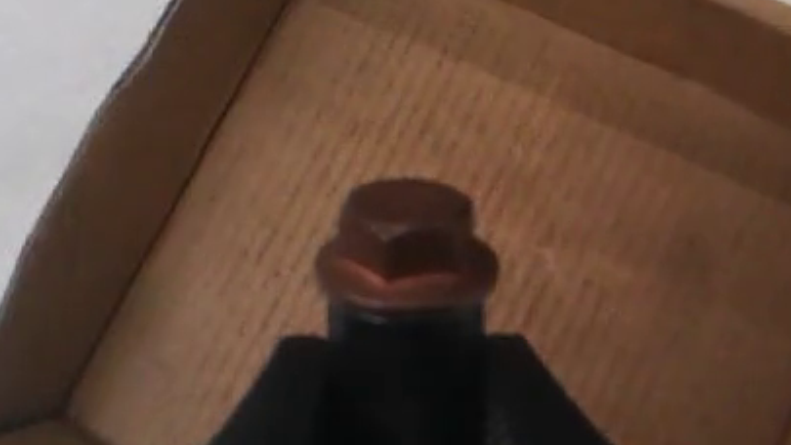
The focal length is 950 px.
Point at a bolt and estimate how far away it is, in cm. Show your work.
Pixel: (405, 250)
Edges: (329, 243), (483, 243)
Size in pixels = 483 - 329 = 154 px
Actual size ≈ 1.7 cm
Distance from the camera = focal length · actual size / size in pixels = 950 · 1.7 / 154 = 10.5 cm
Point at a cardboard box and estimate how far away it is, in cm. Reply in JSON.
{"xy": [743, 203], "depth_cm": 21.5}
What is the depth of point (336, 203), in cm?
22.7
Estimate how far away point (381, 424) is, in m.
0.10
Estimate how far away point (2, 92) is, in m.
0.25
